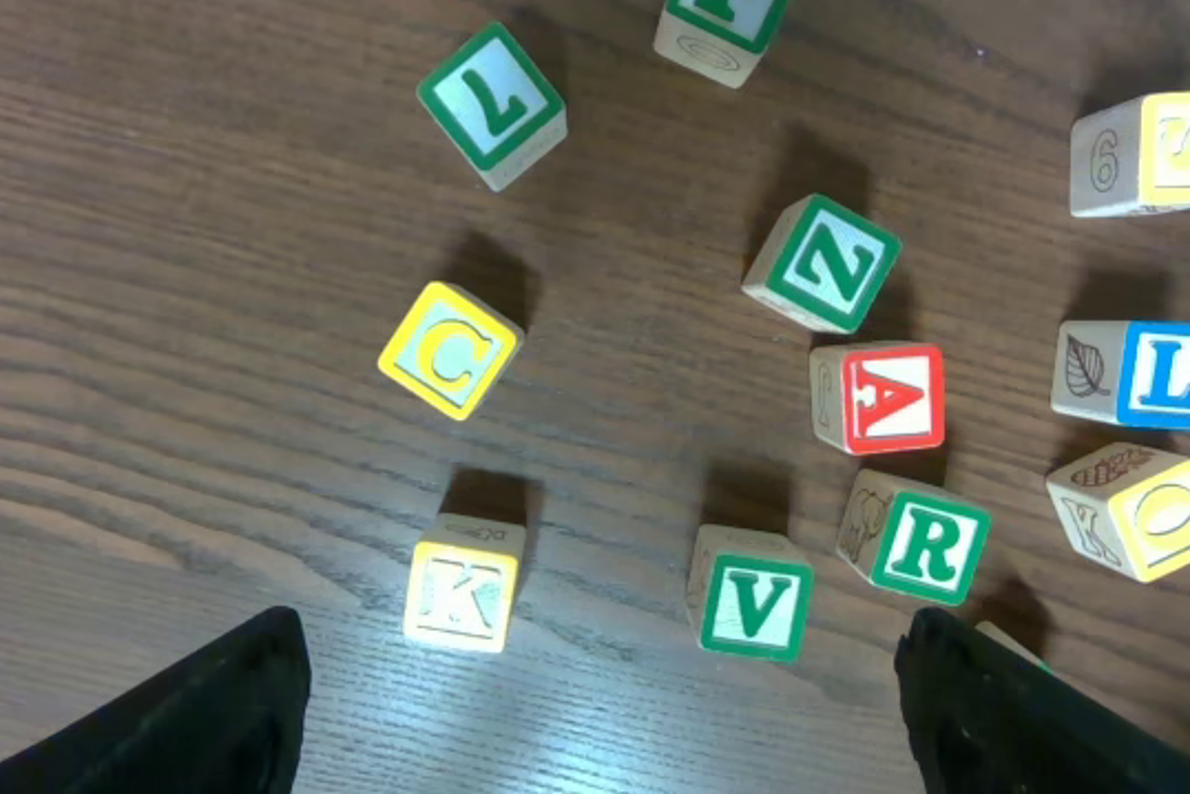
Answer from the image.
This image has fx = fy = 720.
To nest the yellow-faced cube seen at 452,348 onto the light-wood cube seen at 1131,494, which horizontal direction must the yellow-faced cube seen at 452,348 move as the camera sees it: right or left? Right
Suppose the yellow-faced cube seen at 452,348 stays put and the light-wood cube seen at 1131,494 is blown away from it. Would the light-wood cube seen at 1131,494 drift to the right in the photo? Yes
